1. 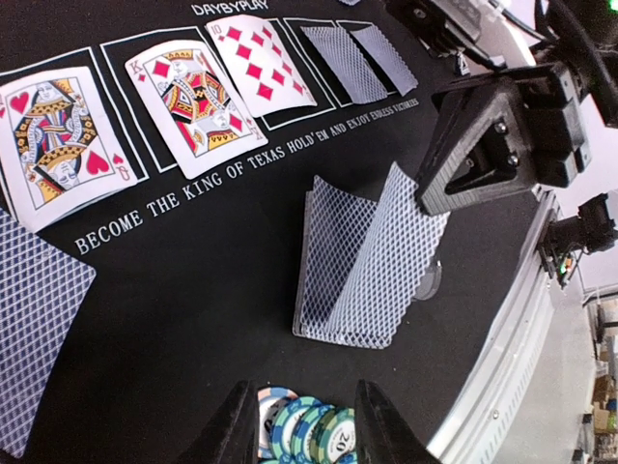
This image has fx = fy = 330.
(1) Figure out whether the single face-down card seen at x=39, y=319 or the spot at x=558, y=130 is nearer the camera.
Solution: The single face-down card seen at x=39, y=319, by the look of it.
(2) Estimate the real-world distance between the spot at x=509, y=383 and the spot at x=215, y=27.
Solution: 43.8 centimeters
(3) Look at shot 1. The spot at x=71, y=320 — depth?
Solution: Depth: 10.2 centimeters.
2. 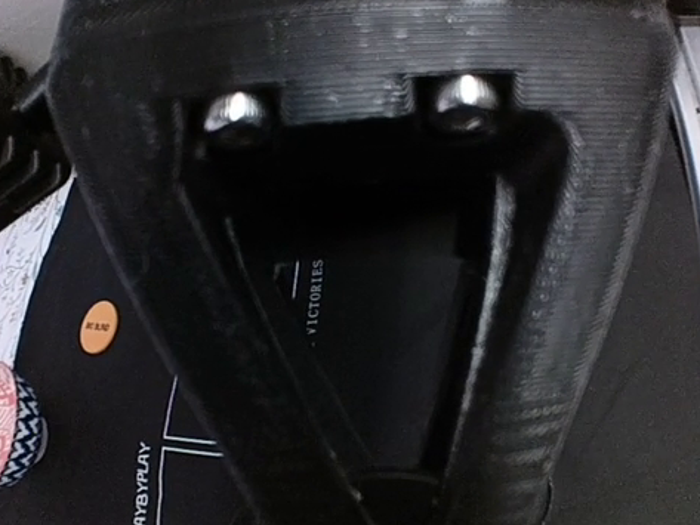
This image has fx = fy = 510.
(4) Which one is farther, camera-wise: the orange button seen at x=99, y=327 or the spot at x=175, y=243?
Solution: That's the orange button seen at x=99, y=327.
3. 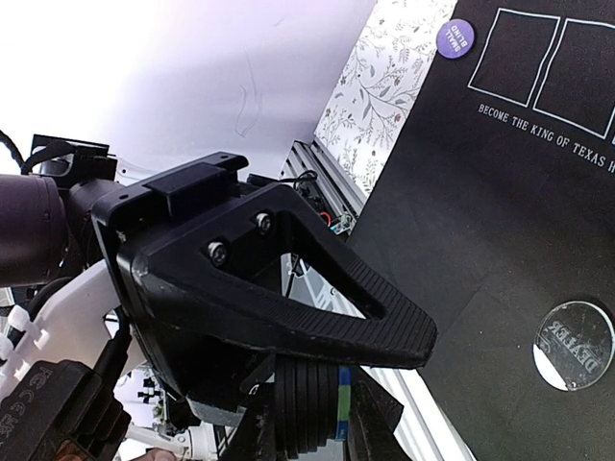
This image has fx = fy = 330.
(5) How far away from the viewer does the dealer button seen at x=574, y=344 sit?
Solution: 16.0 centimeters from the camera.
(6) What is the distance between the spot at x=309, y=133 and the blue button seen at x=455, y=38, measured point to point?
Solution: Close to 41.0 centimeters.
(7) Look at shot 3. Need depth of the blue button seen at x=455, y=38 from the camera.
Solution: I'd say 27.8 centimeters.
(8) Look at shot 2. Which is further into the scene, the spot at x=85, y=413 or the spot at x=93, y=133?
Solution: The spot at x=85, y=413 lies farther out.
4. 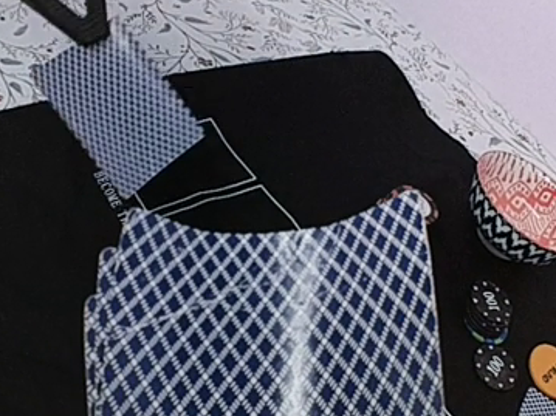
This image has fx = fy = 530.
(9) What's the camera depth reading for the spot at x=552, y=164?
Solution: Roughly 59.9 centimeters.
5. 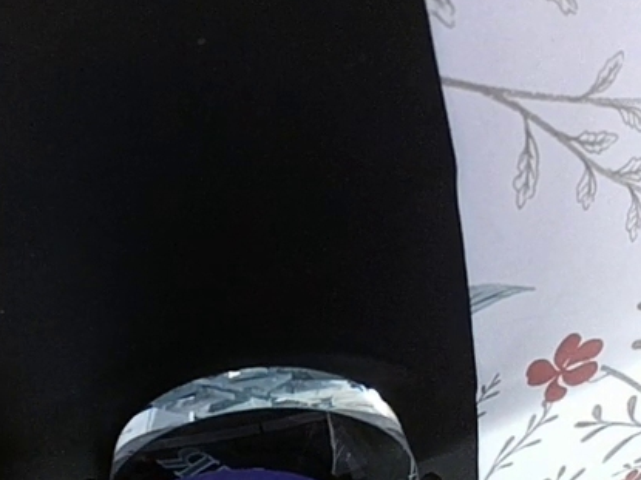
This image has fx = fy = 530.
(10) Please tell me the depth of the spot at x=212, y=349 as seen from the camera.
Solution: Close to 8.1 centimeters.
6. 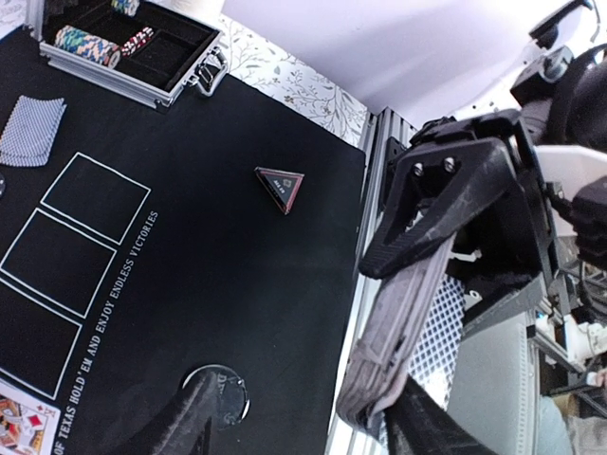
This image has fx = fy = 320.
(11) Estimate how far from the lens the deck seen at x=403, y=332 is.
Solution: Somewhere near 9.2 centimeters.
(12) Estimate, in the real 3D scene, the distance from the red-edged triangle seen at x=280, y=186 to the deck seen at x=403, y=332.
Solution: Somewhere around 31.8 centimeters.
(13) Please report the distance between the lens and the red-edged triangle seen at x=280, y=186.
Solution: 39.5 centimeters or so.
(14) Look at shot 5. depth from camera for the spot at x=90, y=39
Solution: About 5.8 centimeters from the camera.
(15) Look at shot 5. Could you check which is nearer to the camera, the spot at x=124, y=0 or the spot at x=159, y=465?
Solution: The spot at x=124, y=0, I think.
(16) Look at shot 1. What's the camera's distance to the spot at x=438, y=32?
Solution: That's 14.9 centimeters.
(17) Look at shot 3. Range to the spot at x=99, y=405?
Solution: Close to 7.5 centimeters.
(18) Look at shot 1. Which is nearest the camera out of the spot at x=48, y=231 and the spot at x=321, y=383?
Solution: The spot at x=48, y=231, by the look of it.
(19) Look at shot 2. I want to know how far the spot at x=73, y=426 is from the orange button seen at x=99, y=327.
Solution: About 9.0 centimeters.
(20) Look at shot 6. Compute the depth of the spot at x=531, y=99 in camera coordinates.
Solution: Looks like 19.8 centimeters.
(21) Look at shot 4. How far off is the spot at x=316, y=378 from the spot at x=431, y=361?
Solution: About 1.8 centimeters.
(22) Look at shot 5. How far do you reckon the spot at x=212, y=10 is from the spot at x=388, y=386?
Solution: My estimate is 6.9 centimeters.
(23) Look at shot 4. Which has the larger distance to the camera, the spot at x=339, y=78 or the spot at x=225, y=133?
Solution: The spot at x=339, y=78 is further away.
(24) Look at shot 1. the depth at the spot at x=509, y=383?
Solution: I'd say 29.2 centimeters.
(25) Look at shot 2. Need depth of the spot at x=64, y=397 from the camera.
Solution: 39.2 centimeters, roughly.
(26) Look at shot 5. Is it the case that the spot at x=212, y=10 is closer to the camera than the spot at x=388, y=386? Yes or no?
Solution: Yes.
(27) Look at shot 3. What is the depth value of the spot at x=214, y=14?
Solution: 46.3 centimeters or so.
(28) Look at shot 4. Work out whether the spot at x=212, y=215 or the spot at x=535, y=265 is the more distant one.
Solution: The farther one is the spot at x=535, y=265.
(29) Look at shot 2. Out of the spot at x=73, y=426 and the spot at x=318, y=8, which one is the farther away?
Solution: I think the spot at x=73, y=426.
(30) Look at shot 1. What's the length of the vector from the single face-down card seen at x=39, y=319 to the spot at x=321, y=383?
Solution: Approximately 14.5 centimeters.
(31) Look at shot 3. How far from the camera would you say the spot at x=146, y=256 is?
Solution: 8.0 centimeters or so.
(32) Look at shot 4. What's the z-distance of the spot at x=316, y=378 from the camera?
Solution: Maybe 7.5 centimeters.
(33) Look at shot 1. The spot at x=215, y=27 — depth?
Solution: Its depth is about 19.6 centimeters.
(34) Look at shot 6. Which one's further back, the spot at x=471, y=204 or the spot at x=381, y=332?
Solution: The spot at x=471, y=204 is more distant.
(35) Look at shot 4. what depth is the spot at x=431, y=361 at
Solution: 7.5 centimeters from the camera.
